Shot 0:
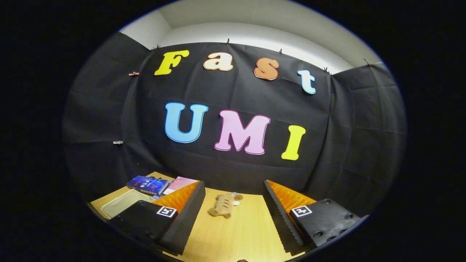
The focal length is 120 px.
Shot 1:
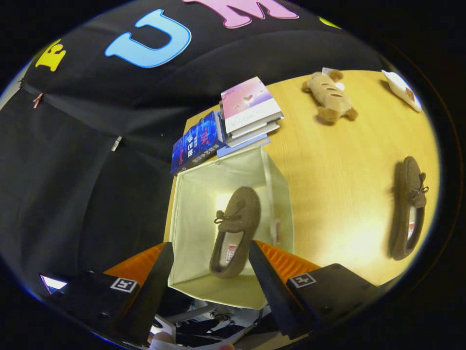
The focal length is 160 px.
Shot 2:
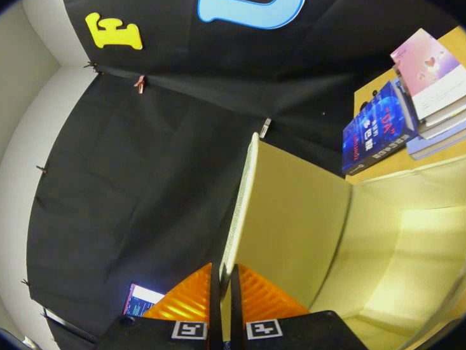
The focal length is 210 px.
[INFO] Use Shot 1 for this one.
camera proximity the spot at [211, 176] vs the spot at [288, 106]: spot at [211, 176]
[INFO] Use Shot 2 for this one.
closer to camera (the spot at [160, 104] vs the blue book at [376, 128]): blue book at [376, 128]
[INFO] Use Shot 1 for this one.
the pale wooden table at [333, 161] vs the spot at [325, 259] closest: spot at [325, 259]
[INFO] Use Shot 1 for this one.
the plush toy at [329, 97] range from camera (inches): 12
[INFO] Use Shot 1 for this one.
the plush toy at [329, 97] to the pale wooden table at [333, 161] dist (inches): 8
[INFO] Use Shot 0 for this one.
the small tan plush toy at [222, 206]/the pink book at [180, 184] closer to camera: small tan plush toy
